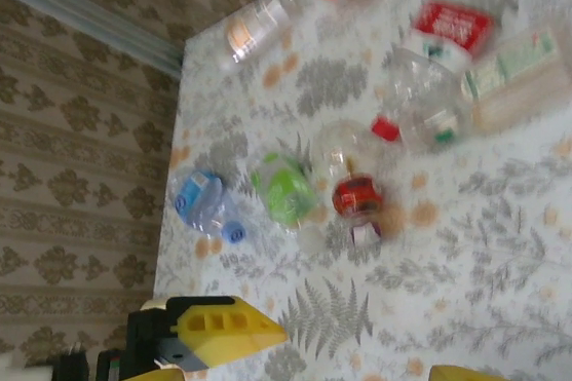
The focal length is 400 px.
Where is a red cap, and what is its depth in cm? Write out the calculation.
Position in the image: (386, 129)
Opposite edges: (374, 123), (399, 137)
Apparent span = sqrt((399 - 374)**2 + (137 - 123)**2) = 29 px
True span ~ 3.2 cm
Distance = focal length * true span / apparent span = 400 * 3.2 / 29 = 44.1 cm
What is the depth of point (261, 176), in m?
0.53
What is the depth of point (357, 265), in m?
0.48
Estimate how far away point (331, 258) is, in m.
0.51
